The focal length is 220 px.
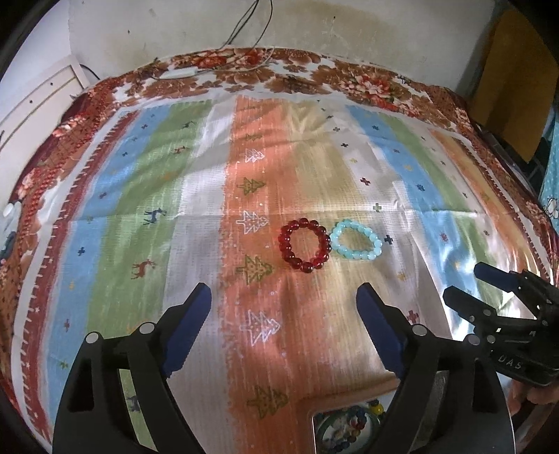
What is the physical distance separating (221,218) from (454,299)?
278 millimetres

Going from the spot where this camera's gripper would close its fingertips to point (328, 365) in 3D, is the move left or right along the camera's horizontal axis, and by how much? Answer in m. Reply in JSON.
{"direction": "right", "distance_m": 0.048}

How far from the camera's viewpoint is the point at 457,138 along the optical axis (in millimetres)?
629

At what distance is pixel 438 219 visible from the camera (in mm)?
328

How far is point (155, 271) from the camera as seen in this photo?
222 millimetres

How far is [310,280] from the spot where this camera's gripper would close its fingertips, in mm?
121

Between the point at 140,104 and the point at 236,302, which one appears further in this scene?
the point at 140,104

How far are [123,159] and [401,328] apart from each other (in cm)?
48.9

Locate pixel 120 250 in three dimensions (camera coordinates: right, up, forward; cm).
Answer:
(-22.0, -2.6, 22.9)

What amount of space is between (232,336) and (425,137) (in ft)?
2.402

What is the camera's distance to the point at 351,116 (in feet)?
1.651

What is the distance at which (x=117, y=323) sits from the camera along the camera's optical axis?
176 mm

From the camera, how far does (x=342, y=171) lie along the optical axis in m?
0.357

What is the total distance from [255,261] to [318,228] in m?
0.094

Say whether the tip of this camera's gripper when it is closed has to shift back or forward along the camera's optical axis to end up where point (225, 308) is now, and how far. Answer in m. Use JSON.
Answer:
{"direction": "forward", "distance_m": 0.082}

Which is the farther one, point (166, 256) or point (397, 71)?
point (397, 71)

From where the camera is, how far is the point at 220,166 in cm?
33.4

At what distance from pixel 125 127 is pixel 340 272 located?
0.596 meters

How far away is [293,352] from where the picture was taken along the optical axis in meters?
0.197

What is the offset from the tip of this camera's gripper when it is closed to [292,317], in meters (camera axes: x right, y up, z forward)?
(0.011, -0.059, 0.088)

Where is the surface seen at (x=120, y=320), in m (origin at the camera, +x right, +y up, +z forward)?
(-0.189, -0.104, 0.179)

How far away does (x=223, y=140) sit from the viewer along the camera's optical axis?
379 mm

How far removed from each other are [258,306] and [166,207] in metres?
0.191

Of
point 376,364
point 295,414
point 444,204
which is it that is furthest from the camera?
point 444,204

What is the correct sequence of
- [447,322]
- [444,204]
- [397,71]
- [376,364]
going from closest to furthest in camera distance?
[376,364], [447,322], [444,204], [397,71]

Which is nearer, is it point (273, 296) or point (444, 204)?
point (273, 296)

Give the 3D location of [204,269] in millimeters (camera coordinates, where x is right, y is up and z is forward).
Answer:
(-92, -45, 236)
